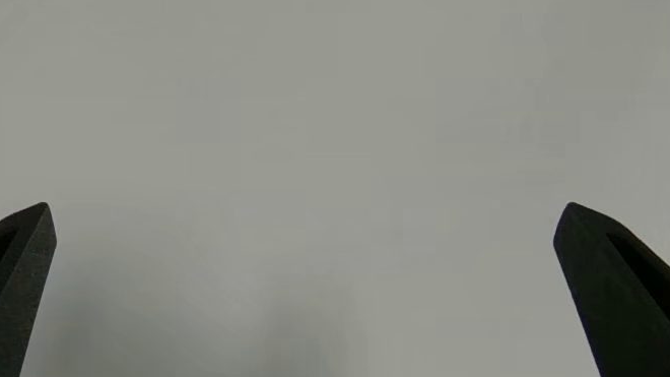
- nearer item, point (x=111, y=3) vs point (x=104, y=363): point (x=104, y=363)
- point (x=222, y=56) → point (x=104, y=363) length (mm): 178
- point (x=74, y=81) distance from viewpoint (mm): 331
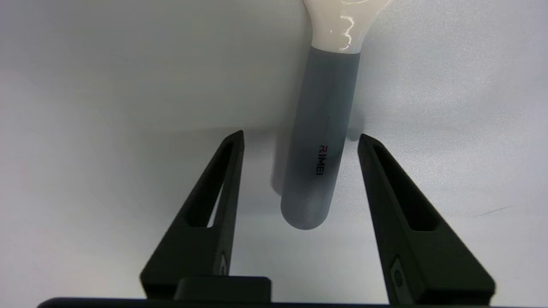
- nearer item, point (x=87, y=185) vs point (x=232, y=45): point (x=232, y=45)
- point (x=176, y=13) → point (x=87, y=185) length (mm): 124
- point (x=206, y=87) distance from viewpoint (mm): 144
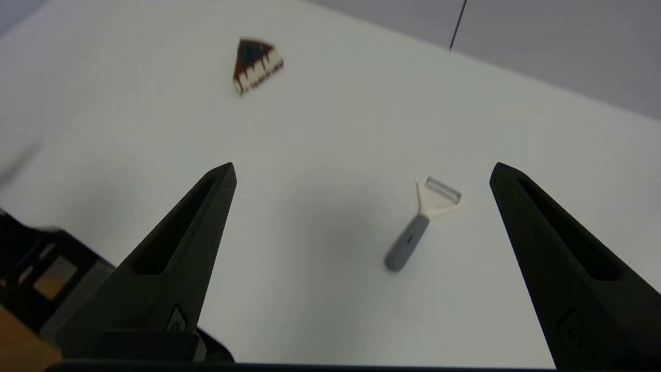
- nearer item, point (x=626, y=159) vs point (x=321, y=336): point (x=321, y=336)
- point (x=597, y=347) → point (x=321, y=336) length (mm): 366
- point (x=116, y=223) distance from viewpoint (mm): 487
